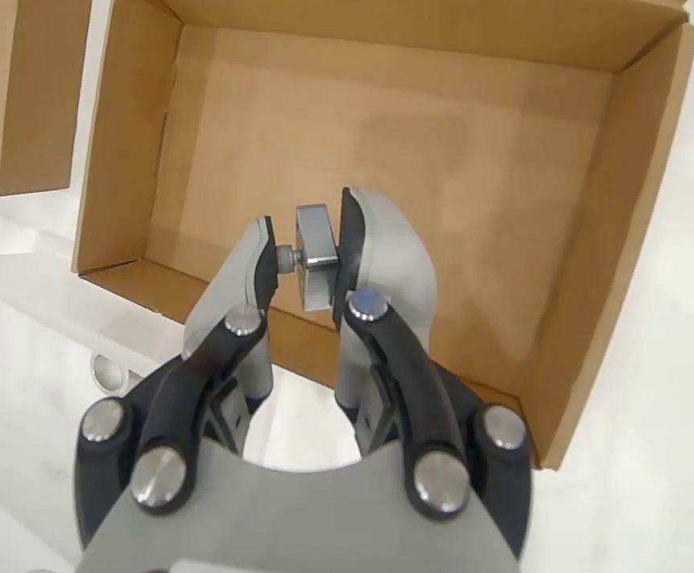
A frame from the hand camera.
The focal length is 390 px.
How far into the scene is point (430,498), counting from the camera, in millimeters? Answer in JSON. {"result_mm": 63}
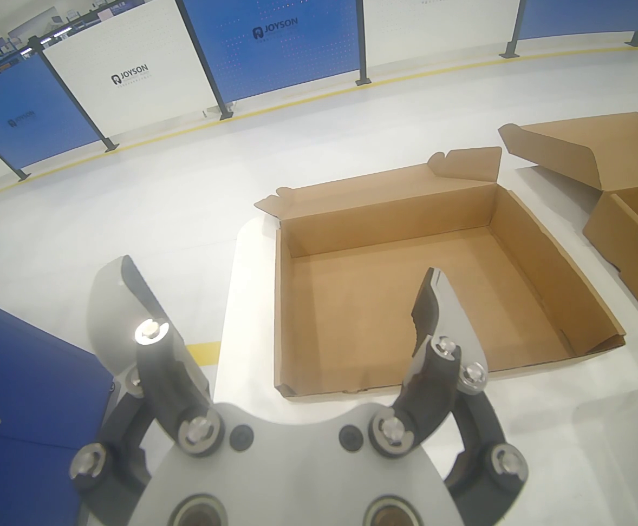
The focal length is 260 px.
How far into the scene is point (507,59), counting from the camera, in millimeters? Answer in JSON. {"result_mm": 2555}
